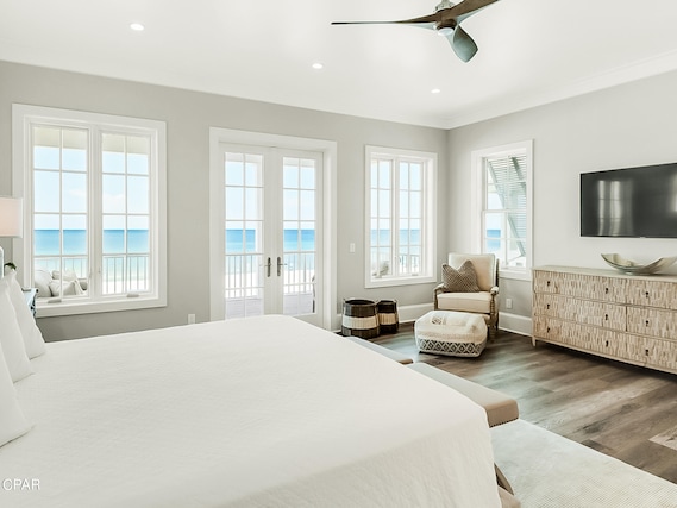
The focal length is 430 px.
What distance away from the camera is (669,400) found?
3227mm

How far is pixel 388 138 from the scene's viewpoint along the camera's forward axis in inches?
223

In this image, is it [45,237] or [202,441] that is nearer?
[202,441]

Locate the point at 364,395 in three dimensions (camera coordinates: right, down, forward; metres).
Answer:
(0.10, 0.52, 1.59)

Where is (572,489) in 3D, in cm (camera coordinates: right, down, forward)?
(115, 116, 212)

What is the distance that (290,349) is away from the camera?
220 cm

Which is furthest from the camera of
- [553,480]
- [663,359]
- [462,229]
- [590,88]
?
[462,229]

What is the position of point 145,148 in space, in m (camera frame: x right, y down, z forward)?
(-1.94, -1.07, 4.31)

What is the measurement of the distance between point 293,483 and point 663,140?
4.53 m

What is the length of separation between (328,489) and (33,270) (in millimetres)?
3839

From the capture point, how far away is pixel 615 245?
14.4 feet

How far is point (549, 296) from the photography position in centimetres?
455

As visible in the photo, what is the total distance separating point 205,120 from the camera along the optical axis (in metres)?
4.47

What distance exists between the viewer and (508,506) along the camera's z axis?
179cm

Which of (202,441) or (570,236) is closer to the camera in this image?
(202,441)

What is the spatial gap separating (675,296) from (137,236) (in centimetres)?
485

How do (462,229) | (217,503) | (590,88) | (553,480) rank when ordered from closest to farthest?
(217,503)
(553,480)
(590,88)
(462,229)

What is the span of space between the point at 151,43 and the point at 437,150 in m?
3.92

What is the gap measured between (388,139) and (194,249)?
2.86 meters

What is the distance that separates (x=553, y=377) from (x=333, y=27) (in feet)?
11.2

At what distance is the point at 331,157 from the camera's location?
5.23 metres

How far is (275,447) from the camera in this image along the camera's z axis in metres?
1.22

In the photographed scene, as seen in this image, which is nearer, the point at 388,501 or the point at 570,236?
the point at 388,501
